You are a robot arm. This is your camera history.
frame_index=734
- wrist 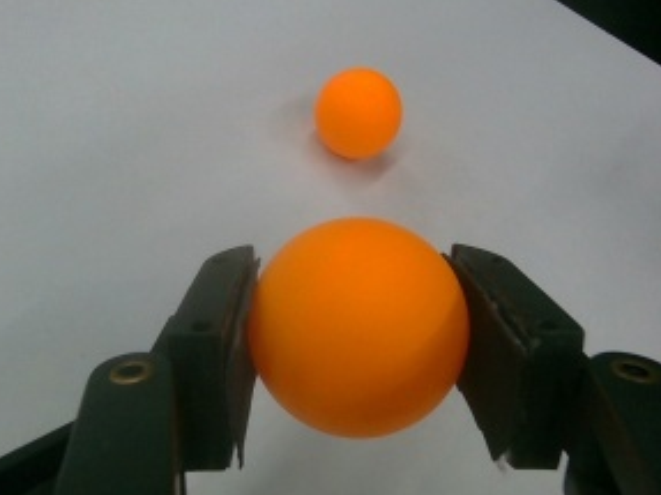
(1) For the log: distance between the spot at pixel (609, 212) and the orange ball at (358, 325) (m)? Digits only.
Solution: 0.254
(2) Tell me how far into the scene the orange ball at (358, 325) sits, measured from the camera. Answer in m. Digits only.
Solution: 0.069
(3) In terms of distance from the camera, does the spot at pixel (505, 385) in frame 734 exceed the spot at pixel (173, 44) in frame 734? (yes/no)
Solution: No
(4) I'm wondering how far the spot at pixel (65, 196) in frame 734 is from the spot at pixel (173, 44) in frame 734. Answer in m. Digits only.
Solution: 0.110
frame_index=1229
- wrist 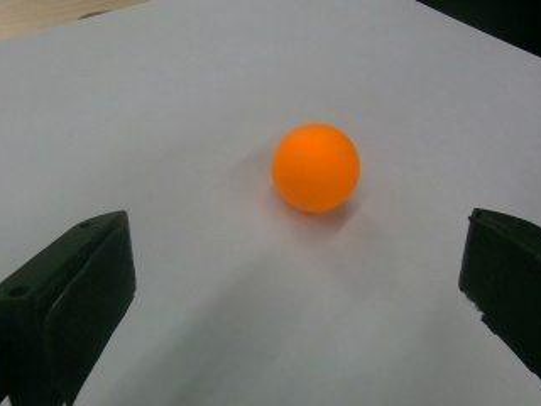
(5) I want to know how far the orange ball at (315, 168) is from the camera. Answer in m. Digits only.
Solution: 0.152
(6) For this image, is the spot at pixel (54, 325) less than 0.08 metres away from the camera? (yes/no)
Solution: Yes
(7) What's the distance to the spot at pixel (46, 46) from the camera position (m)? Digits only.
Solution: 0.228
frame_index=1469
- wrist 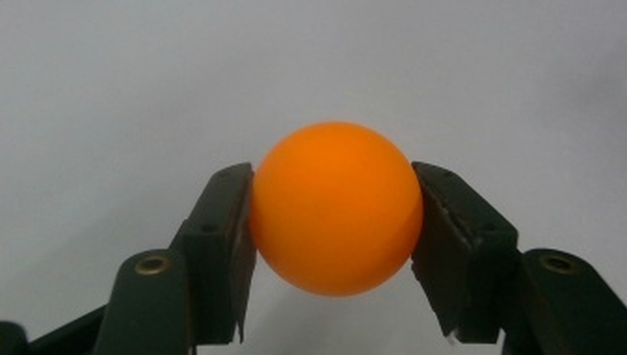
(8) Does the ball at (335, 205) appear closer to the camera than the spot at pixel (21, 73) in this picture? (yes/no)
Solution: Yes
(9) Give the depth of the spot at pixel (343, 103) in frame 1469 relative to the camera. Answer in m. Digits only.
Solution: 0.223
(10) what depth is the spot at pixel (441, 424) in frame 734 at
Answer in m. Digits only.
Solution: 0.180
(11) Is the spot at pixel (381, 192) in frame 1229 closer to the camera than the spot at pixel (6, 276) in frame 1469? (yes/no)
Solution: No
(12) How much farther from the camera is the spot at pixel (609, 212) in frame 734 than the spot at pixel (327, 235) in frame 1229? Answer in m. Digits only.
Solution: 0.102
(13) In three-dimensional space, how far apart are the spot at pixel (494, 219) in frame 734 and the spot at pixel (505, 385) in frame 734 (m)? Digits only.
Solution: 0.191
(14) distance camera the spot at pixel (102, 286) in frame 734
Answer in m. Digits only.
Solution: 0.173
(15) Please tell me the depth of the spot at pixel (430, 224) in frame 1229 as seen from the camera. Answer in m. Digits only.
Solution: 0.186
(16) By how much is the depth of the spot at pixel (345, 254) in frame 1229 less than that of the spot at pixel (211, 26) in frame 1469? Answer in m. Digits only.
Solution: 0.070
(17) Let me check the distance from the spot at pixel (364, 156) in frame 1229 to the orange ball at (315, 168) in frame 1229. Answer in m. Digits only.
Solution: 0.068
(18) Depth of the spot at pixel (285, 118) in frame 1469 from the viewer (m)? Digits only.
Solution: 0.210
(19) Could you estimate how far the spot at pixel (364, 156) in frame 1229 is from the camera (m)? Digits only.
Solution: 0.210
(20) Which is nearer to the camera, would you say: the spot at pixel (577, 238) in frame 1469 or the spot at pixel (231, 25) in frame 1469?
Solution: spot at pixel (577, 238) in frame 1469
